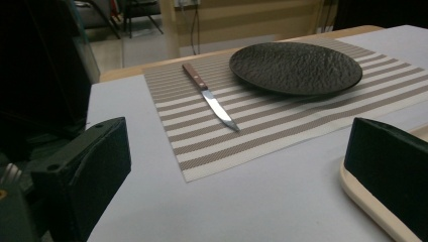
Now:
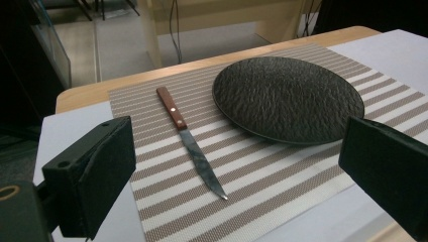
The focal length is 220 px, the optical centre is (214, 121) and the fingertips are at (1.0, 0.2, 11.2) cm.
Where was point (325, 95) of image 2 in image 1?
[329, 68]
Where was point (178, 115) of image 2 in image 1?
[200, 80]
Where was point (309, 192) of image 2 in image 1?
[310, 129]
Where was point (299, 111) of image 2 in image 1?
[304, 78]
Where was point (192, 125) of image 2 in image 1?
[212, 89]
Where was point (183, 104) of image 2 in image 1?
[204, 76]
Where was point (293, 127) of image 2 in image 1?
[298, 87]
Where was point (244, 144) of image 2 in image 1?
[256, 100]
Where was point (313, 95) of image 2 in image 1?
[318, 68]
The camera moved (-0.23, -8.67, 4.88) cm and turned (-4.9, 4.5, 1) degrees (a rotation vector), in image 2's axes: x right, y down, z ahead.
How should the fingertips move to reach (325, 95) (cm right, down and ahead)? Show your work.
In image 1: (329, 68)
Lens distortion: small
With the camera's turn undone = (329, 68) rotated by (4.9, -4.5, -1) degrees = (309, 48)
Shift in y = 48 − 95 = -47 px
Pixels from centre = 48 − 121 = -73 px
Depth = (focal length × move down − pixels from centre × move ahead) / shift = (220 × (-8.67) − (-73) × 4.88) / (-47) = (-1907.4 − (-356.24)) / (-47) = -1551.16 / (-47) = 33.0 cm
Right of the camera ≈ 16.8 cm
Down from the camera ≈ -3.9 cm
From the fingertips = (right, down, depth) − fingertips = (16.8, -3.9, 33.0) − (1.0, 0.2, 11.2) = (15.8, -4.1, 21.8) cm
Between the fingers? no
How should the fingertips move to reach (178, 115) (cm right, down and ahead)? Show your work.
In image 1: (200, 80)
Lens distortion: small
With the camera's turn undone = (200, 80) rotated by (4.9, -4.5, -1) degrees = (181, 60)
Shift in y = 60 − 115 = -55 px
Pixels from centre = 60 − 121 = -61 px
Depth = (focal length × move down − pixels from centre × move ahead) / shift = (220 × (-8.67) − (-61) × 4.88) / (-55) = (-1907.4 − (-297.68)) / (-55) = -1609.72 / (-55) = 29.3 cm
Right of the camera = (x − centre x) × depth / focal length = (178 − 214) × 29.3 / 220 = -4.8 cm
Down from the camera = (y − centre y) × depth / focal length = (115 − 121) × 29.3 / 220 = -0.8 cm
From the fingertips = (right, down, depth) − fingertips = (-4.8, -0.8, 29.3) − (1.0, 0.2, 11.2) = (-5.8, -1.0, 18.1) cm
Between the fingers? no
